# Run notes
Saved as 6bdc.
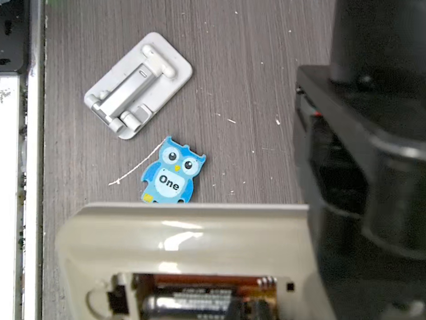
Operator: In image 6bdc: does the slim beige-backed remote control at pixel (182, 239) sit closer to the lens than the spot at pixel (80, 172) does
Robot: Yes
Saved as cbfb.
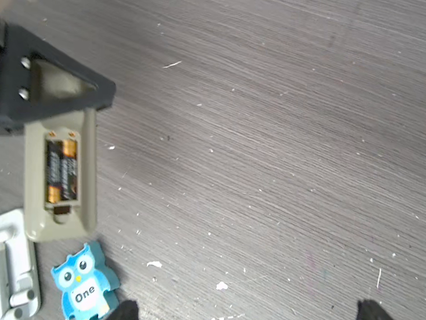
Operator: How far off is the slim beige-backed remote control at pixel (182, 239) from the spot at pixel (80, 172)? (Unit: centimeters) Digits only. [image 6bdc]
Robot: 28.1
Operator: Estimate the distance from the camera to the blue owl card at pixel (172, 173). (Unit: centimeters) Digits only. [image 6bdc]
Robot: 33.3
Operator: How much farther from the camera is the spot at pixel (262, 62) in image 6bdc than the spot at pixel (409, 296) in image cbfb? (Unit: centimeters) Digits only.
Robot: 10.5
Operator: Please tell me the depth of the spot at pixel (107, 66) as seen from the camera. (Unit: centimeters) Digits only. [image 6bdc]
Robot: 35.8
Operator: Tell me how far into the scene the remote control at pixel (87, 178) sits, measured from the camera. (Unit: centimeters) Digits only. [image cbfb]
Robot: 26.5
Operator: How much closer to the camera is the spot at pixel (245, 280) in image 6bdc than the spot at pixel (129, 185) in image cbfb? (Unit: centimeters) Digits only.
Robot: 26.1
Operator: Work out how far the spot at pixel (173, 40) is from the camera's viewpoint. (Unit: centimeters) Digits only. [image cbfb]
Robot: 37.9
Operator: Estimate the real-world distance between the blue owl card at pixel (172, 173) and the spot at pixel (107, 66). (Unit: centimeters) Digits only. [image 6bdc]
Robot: 13.8
